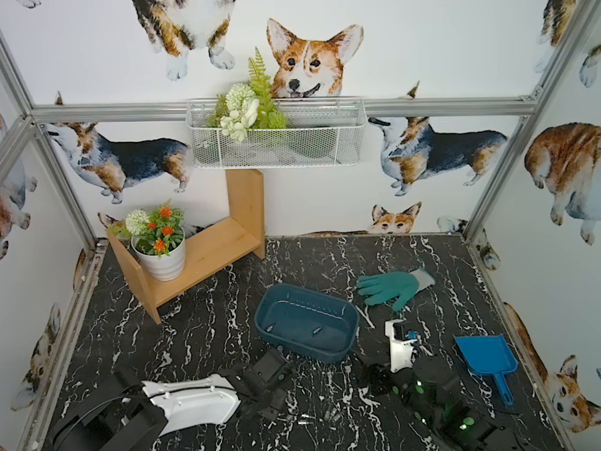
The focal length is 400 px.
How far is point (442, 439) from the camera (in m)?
0.62
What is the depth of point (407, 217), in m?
1.24
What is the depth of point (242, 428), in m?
0.87
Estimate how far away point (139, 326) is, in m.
1.04
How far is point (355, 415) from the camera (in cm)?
89.1
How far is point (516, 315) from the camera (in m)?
1.08
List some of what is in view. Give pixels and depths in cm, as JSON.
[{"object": "teal plastic storage box", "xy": [309, 323], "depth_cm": 105.3}, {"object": "green work glove", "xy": [377, 289], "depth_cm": 109.8}, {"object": "white pot with flowers", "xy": [158, 238], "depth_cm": 94.1}, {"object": "blue plastic dustpan", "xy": [486, 355], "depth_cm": 97.8}, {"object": "wooden shelf", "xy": [211, 250], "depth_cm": 113.8}]
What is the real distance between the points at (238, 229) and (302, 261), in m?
0.21
